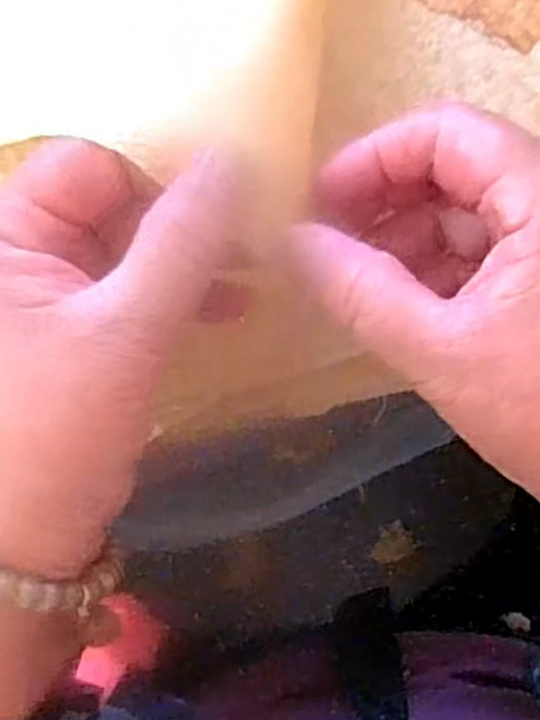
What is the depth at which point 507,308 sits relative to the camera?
0.718 feet

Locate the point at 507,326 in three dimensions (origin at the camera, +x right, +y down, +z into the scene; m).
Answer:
(0.062, -0.008, 0.219)

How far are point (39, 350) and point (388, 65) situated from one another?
0.597ft

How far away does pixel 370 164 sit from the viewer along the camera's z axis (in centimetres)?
25.1

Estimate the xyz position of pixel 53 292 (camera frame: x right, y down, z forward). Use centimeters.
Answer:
(-5.5, -1.6, 22.0)

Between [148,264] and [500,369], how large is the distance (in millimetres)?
96

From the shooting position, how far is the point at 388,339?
0.229 metres

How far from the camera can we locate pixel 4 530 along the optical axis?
21.5 cm

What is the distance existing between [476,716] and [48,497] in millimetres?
194

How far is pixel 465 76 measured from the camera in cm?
32.4

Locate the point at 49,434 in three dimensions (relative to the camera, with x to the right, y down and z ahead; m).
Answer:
(-0.056, 0.020, 0.213)

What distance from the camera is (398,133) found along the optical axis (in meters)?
0.247

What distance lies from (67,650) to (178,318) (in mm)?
103

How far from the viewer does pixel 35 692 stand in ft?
0.764

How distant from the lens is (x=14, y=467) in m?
0.215

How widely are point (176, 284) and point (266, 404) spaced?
0.406 ft

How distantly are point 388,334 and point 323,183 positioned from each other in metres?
0.056

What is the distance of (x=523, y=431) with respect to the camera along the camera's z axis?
0.222 metres
